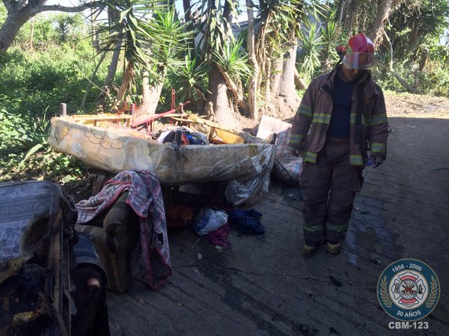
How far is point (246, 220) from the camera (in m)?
3.672
